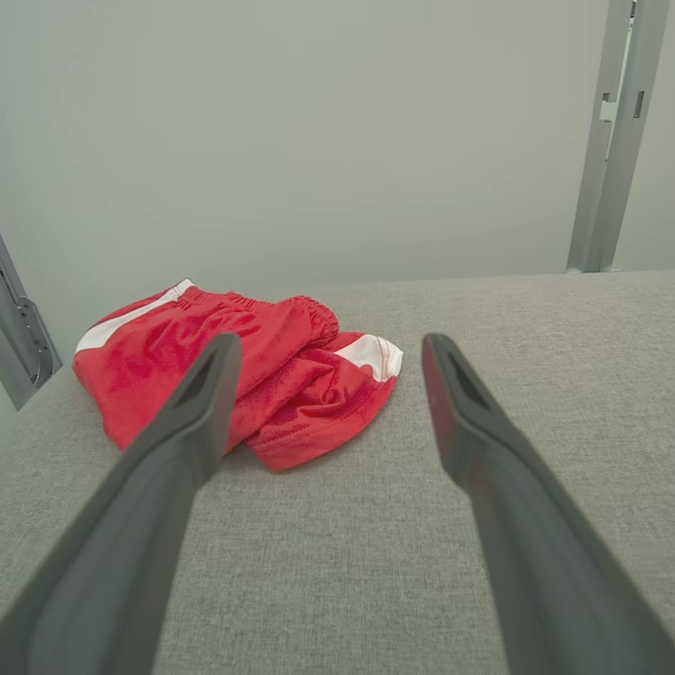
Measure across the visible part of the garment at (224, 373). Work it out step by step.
Physical span ≈ 21.5 cm
Edge pixels: (76, 352), (387, 397)
Span in the image = √((387 − 76)² + (397 − 352)²) = 314 px
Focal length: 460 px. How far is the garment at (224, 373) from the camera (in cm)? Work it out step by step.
Distance = focal length × physical span / span in the image = 460 × 21.5 / 314 = 31.5 cm
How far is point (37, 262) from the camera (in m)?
0.82
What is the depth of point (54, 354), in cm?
90.5
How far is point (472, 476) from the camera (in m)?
0.08
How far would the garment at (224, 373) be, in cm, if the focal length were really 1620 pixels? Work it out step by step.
Distance = focal length × physical span / span in the image = 1620 × 21.5 / 314 = 110.9 cm
